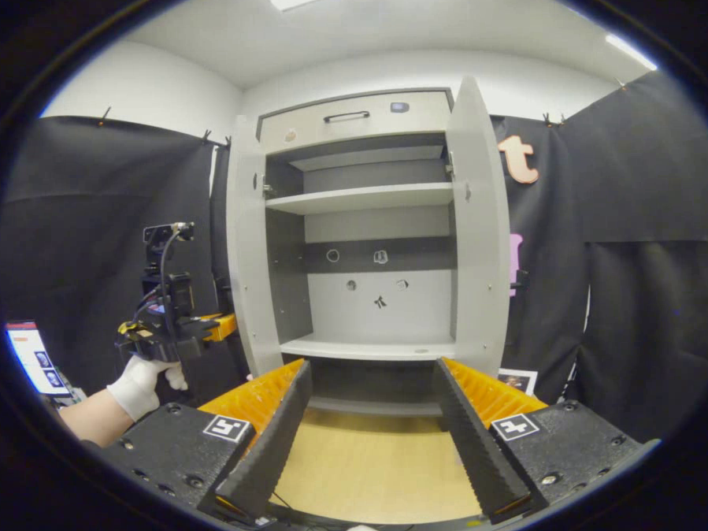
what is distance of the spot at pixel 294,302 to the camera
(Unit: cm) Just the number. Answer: 82
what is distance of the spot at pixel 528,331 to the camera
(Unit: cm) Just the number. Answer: 97
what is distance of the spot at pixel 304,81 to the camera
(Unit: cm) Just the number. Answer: 127
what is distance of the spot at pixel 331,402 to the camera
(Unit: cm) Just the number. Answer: 74
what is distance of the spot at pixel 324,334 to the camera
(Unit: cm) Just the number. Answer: 92
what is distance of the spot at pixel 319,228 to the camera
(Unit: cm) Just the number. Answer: 94
